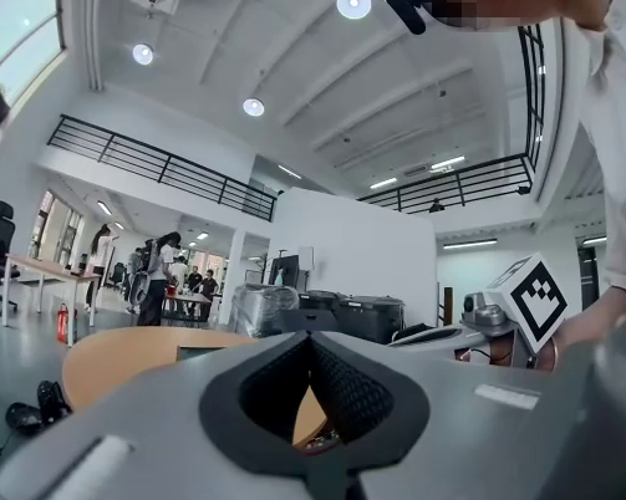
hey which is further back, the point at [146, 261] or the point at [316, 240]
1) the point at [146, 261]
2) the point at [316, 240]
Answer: 2)
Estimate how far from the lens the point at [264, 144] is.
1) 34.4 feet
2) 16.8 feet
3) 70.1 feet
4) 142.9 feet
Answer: 2)
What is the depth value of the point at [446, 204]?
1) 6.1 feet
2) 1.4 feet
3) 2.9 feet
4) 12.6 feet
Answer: 4)
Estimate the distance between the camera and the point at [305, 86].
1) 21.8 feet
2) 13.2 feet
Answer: 2)
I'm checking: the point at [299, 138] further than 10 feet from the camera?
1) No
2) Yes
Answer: 2)
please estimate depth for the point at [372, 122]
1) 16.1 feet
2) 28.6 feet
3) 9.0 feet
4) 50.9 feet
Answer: 1)
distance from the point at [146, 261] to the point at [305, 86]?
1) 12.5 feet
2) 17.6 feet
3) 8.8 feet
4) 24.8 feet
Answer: 2)
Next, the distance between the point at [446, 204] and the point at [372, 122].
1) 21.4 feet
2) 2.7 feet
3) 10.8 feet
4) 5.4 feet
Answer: 3)
